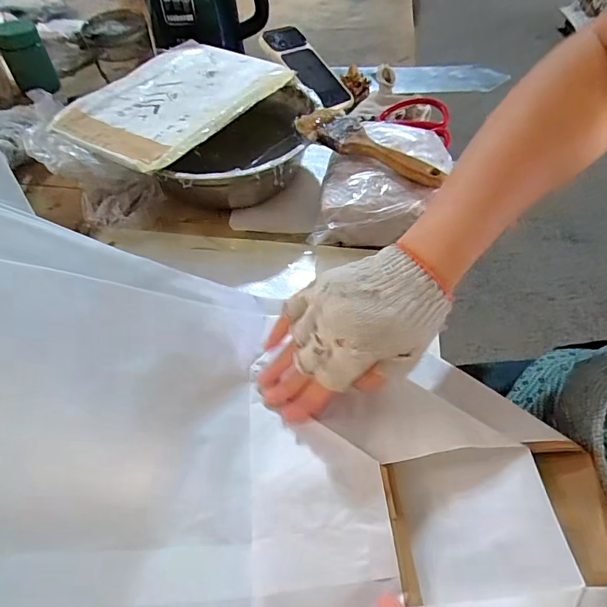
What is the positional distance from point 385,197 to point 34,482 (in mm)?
364

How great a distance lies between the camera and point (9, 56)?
0.65 meters

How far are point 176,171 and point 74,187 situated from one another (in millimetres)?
180

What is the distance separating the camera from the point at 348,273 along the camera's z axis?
0.985 feet

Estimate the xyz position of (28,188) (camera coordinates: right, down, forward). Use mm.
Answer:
(-356, -149, 554)

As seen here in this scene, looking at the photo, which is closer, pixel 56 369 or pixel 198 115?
pixel 56 369

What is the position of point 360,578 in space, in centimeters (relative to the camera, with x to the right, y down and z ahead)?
(3.4, 16.5, 25.7)

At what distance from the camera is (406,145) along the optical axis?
0.46m

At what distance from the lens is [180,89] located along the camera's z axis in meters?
0.51

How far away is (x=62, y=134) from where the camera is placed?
464 mm

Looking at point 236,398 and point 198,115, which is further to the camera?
point 198,115

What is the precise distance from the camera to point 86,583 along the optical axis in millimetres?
248

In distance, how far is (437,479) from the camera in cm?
28.8

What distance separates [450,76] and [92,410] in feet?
2.29

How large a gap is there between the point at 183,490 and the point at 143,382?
0.265 feet

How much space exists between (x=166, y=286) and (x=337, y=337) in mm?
157

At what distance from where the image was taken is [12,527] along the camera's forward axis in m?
0.24

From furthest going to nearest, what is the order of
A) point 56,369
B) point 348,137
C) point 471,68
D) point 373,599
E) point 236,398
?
point 471,68 → point 348,137 → point 236,398 → point 56,369 → point 373,599

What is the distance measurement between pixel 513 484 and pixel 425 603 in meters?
0.09

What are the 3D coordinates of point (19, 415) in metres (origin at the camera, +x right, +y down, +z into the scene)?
(-0.178, 0.070, 0.268)

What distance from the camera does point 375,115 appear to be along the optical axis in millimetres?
580

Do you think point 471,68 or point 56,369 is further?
point 471,68

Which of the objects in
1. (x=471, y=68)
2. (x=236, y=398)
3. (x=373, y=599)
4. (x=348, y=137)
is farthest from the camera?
(x=471, y=68)
